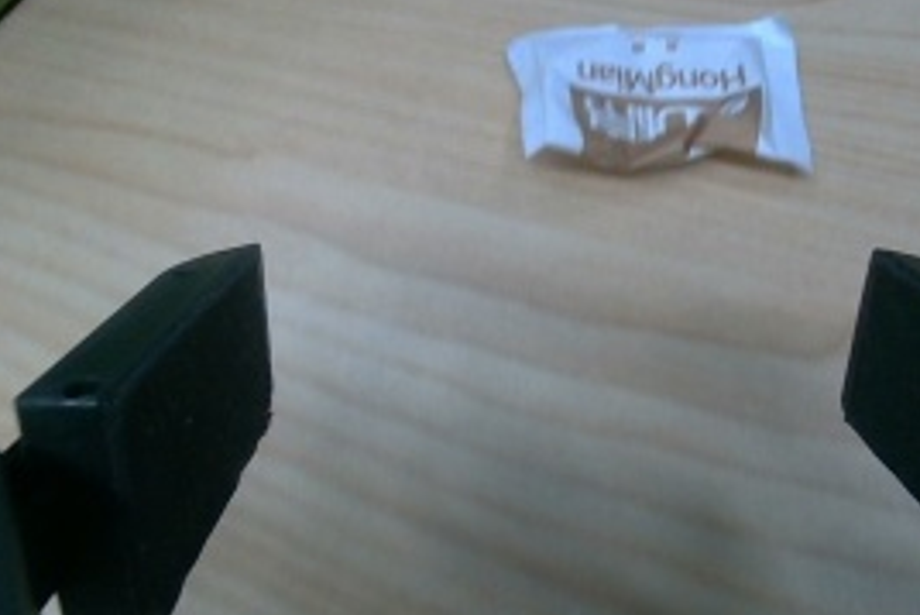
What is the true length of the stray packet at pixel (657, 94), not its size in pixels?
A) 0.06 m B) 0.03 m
A) 0.06 m
